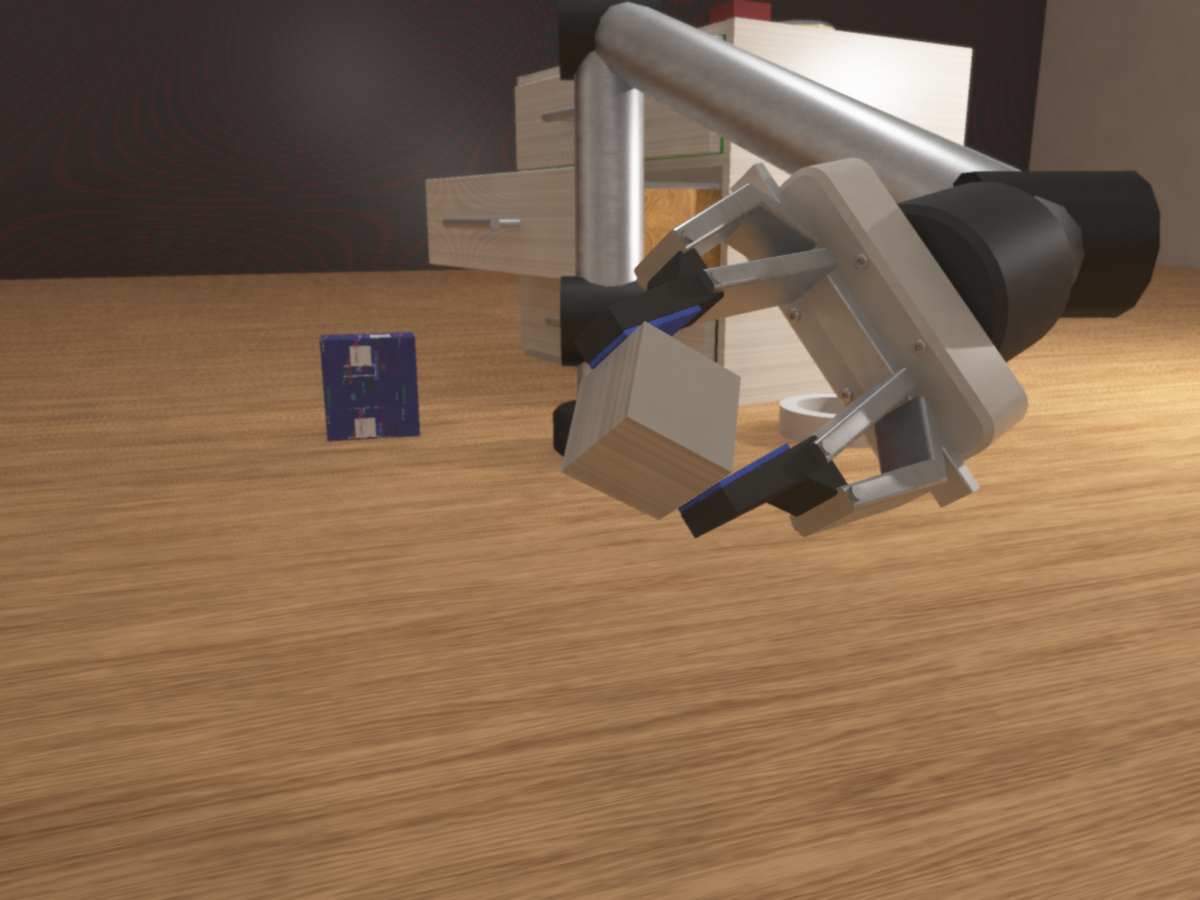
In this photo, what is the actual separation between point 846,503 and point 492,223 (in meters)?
0.686

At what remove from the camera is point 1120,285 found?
413mm

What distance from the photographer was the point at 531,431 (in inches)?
31.23

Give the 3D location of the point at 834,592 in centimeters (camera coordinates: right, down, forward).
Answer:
(11.5, 7.0, 45.5)

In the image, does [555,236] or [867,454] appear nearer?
[867,454]

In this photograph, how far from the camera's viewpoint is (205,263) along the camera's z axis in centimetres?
283.3

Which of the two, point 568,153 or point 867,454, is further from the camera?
point 568,153

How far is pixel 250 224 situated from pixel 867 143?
2.711m

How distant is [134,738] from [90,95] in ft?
9.400

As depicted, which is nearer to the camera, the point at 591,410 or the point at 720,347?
the point at 591,410

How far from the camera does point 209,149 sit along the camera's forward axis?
276.4 centimetres

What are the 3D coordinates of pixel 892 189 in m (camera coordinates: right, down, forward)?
(0.149, -0.133, 0.471)

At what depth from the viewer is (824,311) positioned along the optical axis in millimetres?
315

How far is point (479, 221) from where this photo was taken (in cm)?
89.9

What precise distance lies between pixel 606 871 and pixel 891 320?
0.634 feet

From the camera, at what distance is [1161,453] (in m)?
0.714

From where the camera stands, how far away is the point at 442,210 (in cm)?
106.3

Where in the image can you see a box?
(370, 385)
